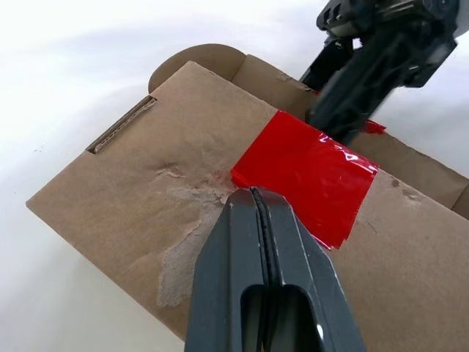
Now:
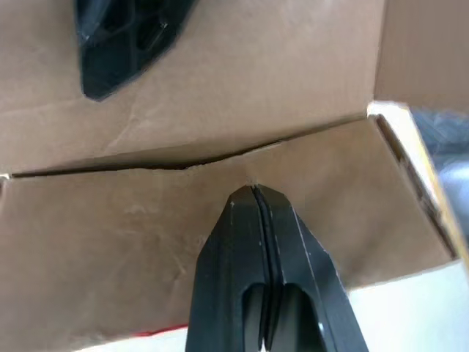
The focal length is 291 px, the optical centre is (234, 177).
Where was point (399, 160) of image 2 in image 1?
out of view
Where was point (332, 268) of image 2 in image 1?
on the gripper
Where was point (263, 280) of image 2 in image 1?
on the gripper
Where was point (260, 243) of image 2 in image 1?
on the gripper
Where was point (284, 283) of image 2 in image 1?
on the gripper
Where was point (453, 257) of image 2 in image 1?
out of view
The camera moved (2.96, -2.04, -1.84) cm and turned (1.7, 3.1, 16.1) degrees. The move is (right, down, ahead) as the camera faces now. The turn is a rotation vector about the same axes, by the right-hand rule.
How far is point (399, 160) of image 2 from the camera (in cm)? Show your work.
In image 1: out of view, so can't triangulate
Depth ≈ 10.3 cm
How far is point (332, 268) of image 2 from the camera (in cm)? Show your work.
In image 1: it moves with the camera, so can't triangulate
Depth ≈ 6.2 cm
